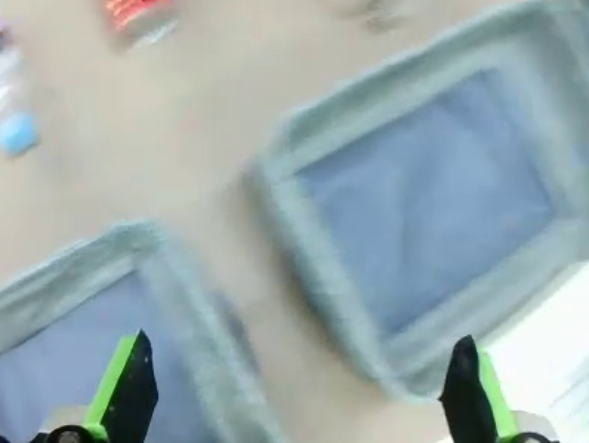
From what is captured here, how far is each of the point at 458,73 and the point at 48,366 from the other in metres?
0.441

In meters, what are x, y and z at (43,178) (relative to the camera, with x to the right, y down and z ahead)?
(-0.217, -0.038, 0.430)

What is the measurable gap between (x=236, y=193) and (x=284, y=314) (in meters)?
0.109

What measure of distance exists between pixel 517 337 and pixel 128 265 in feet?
1.003

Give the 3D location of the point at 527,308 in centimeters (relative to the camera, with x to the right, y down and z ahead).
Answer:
(18.4, 6.8, 39.3)

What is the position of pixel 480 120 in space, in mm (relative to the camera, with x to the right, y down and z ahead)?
(174, -94, 476)

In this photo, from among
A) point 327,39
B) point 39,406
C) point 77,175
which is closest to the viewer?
point 39,406

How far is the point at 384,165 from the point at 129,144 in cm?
22.0

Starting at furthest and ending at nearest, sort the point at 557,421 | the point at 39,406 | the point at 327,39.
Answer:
1. the point at 557,421
2. the point at 327,39
3. the point at 39,406

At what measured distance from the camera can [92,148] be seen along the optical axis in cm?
43.9

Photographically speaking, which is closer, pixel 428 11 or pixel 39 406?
pixel 39 406

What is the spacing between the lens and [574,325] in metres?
0.403

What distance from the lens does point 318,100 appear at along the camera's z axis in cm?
34.8

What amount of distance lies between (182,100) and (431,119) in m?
0.223

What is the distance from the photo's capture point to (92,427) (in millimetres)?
110

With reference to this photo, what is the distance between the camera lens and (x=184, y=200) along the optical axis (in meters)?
0.441

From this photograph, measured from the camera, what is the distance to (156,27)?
1.449ft

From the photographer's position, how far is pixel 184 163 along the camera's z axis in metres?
0.446

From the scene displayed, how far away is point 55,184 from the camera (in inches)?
16.94

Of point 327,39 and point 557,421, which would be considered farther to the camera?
point 557,421

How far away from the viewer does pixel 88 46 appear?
452mm

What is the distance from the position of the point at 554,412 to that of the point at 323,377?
1.214ft

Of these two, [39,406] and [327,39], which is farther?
[327,39]
